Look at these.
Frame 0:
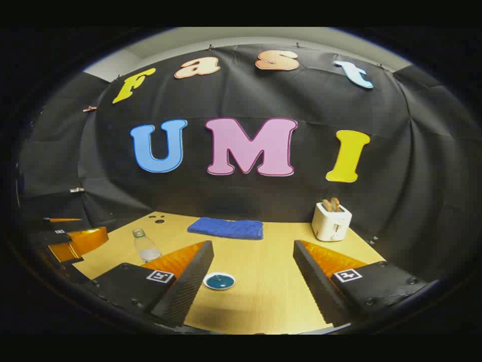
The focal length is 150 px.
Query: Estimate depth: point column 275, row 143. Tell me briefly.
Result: The camera is 22.3 inches from point column 275, row 143.
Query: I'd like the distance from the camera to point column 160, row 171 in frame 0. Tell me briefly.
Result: About 26.1 inches from the camera.
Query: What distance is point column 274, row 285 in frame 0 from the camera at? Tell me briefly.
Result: I'd say 13.0 inches.
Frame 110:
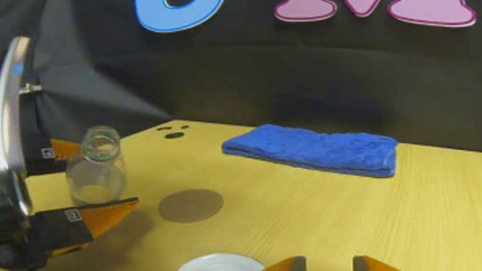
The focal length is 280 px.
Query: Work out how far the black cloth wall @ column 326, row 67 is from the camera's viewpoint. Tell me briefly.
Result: Depth: 20.7 inches.
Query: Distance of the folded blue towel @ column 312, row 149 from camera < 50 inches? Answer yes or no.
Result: Yes.
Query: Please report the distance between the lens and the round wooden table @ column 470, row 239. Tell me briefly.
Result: Around 8.6 inches.
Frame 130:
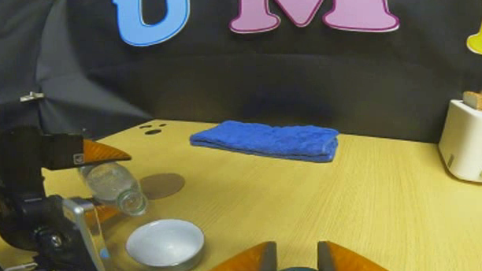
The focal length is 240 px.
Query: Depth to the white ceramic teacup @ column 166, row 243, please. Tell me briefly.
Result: 9.2 inches or so.
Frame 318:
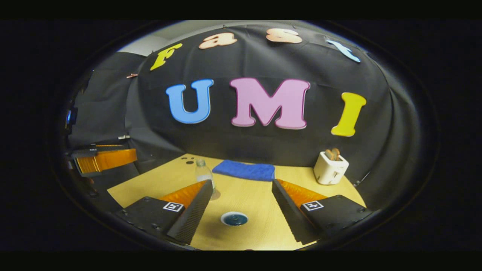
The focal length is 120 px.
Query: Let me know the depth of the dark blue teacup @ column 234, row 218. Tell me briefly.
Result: The camera is 12.5 inches from the dark blue teacup @ column 234, row 218.
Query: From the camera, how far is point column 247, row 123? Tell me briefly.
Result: Roughly 21.6 inches.
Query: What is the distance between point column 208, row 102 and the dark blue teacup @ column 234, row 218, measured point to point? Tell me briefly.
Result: It comes to 23.3 inches.
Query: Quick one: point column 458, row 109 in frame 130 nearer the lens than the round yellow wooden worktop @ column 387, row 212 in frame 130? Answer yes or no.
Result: No.
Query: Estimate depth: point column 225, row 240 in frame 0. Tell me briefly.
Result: It's roughly 23.7 inches from the lens.
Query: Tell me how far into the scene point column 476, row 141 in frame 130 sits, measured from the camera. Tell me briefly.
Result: Close to 10.1 inches.
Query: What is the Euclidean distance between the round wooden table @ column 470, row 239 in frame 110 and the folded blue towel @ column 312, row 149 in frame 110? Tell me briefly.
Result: 14.1 inches or so.
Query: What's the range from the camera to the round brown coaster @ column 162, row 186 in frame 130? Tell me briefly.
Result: I'd estimate 16.3 inches.
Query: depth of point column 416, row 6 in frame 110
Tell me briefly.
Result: The camera is 13.6 inches from point column 416, row 6 in frame 110.
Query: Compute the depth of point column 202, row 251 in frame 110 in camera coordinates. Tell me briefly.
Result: Close to 11.8 inches.
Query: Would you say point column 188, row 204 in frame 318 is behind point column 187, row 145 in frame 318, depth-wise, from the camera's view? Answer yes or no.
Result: No.
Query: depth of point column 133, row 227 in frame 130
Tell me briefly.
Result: Estimated at 11.7 inches.
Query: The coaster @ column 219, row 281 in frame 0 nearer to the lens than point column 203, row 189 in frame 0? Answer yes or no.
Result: Yes.
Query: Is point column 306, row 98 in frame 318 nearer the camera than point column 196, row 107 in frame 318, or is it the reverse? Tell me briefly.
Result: Point column 306, row 98 in frame 318 sits closer.
